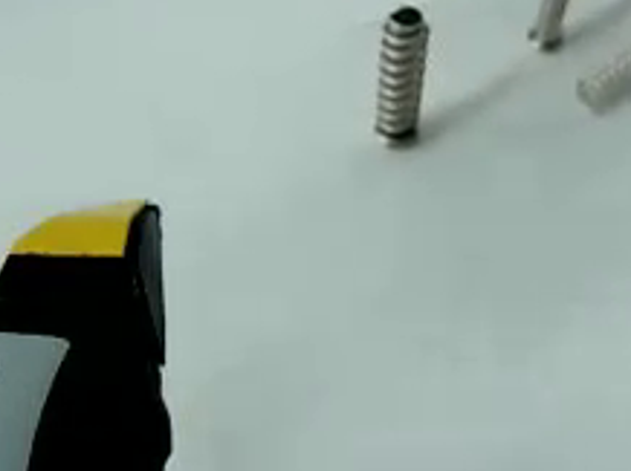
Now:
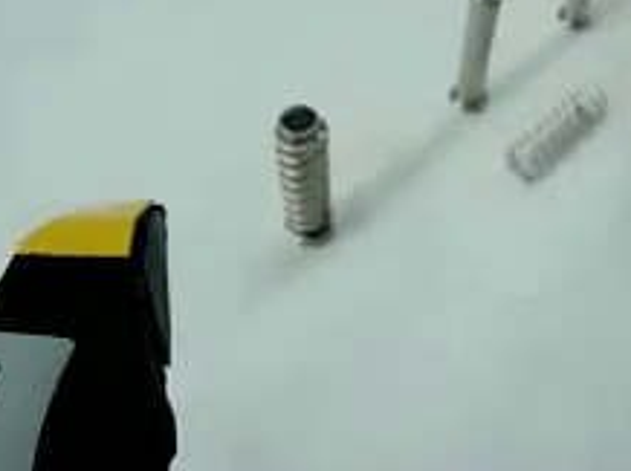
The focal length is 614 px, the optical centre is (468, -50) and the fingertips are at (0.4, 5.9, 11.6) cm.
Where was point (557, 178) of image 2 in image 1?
[622, 115]
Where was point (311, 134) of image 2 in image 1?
[416, 30]
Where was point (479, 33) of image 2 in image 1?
out of view
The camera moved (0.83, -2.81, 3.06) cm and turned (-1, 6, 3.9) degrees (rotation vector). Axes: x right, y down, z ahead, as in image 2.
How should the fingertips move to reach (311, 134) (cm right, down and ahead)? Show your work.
Same point in image 1: (416, 30)
Lens distortion: too large to triangulate
Estimated depth ≈ 16.3 cm
Right of the camera ≈ -4.4 cm
Down from the camera ≈ 5.2 cm
Offset = (right, down, depth) - fingertips = (-4.4, 5.2, 16.3) - (0.4, 5.9, 11.6) = (-4.8, -0.7, 4.7) cm
Between the fingers? no
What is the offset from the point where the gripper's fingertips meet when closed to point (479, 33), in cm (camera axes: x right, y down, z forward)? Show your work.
Same point in image 1: out of view, so can't triangulate
Estimated depth ≈ 23.5 cm
Right of the camera = (x - centre x) × depth / focal length = (479 - 468) × 23.5 / 614 = 0.4 cm
Down from the camera = (y - centre y) × depth / focal length = (33 - (-50)) × 23.5 / 614 = 3.2 cm
Offset = (right, down, depth) - fingertips = (0.4, 3.2, 23.5) - (0.4, 5.9, 11.6) = (0.0, -2.7, 11.9) cm
Between the fingers? no
